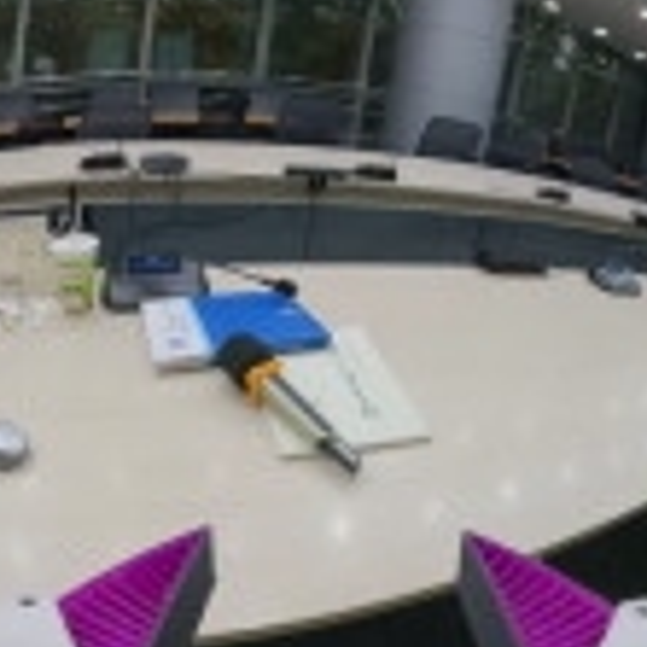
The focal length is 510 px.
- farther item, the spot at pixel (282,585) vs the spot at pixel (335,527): the spot at pixel (335,527)
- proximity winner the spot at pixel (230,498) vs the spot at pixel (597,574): the spot at pixel (230,498)
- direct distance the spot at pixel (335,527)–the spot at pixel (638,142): 10.67 meters
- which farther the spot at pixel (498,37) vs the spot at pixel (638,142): the spot at pixel (638,142)
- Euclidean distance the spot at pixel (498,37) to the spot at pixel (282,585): 4.63 meters
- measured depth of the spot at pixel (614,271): 1.44 meters
